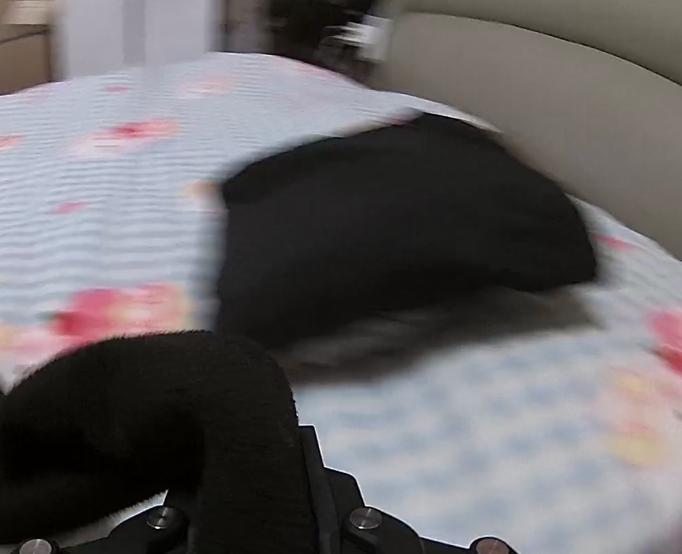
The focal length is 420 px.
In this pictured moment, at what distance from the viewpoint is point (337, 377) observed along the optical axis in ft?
0.727

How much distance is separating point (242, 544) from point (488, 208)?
25.6 centimetres

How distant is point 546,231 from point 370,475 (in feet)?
0.688

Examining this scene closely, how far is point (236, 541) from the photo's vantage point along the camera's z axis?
58 mm

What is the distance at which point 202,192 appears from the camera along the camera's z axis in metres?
0.395

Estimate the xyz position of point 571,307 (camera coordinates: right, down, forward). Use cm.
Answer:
(21.4, 1.9, 34.2)

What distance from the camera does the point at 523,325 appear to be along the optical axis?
0.302 meters

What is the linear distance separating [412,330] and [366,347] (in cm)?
3.7

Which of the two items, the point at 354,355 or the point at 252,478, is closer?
the point at 252,478

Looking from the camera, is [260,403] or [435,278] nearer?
[260,403]

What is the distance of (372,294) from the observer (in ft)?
0.722

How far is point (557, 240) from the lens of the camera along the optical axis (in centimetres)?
27.9

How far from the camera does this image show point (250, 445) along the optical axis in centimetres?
7.8

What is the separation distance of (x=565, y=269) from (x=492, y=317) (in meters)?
0.067

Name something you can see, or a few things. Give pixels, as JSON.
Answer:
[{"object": "grey padded headboard", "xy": [601, 114]}]

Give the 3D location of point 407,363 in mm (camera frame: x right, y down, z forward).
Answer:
(40, 49, 240)

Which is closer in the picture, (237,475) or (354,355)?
(237,475)

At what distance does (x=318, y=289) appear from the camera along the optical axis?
21.2cm
